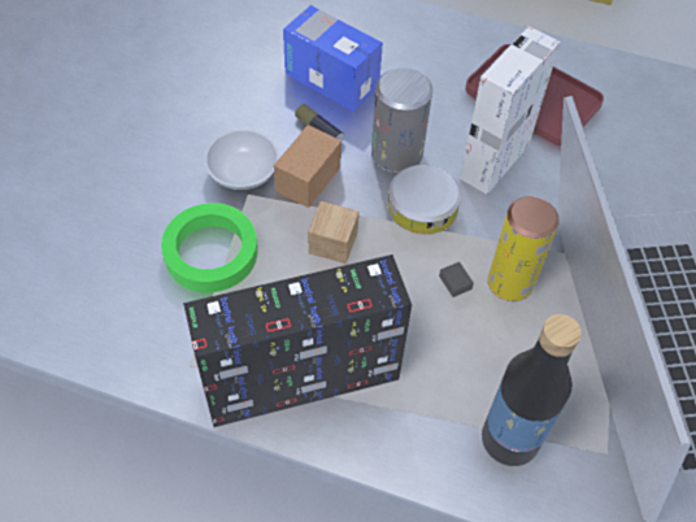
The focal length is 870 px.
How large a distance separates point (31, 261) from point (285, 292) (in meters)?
0.370

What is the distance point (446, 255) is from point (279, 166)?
22.0 cm

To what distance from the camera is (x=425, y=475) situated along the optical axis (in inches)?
34.59

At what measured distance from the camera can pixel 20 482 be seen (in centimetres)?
176.3

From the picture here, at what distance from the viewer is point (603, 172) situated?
109.8 cm

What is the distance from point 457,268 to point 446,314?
0.186 ft

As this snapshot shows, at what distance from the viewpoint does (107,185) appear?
1067mm

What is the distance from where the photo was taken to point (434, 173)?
3.426ft

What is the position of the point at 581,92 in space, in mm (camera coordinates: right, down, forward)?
(310, -224, 1167)

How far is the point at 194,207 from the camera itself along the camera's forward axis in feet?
3.352

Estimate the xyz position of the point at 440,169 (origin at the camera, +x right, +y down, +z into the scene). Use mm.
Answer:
(111, -110, 1048)

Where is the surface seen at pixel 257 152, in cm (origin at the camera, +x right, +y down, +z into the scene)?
(-11.3, -13.6, 109.1)

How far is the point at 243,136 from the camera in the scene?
1.088m

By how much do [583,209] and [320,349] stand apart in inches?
11.62

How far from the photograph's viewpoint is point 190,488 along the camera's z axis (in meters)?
1.767

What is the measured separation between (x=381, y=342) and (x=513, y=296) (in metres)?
0.205

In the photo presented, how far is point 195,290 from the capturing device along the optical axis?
985 millimetres

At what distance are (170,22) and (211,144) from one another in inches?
10.36
